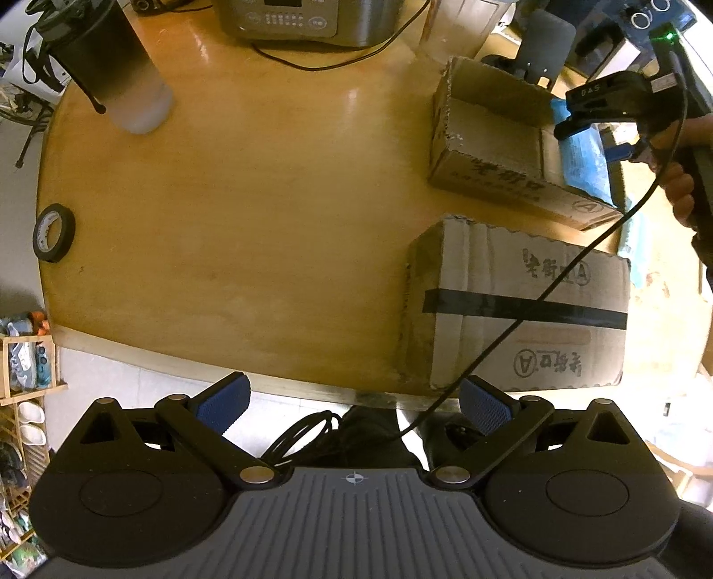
farther item, the point at (579, 316) vs the point at (353, 386) = The point at (353, 386)
lens-to-point at (389, 196) distance = 310 millimetres
the point at (364, 221) depth value = 307 millimetres
the point at (395, 349) depth from viewpoint = 303 millimetres
the point at (380, 352) depth value = 302 millimetres
the point at (167, 233) camera depth = 288 millimetres
